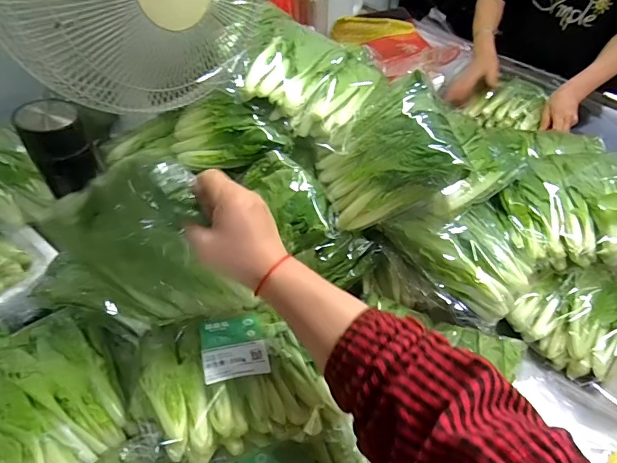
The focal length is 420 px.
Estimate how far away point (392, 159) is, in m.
0.519
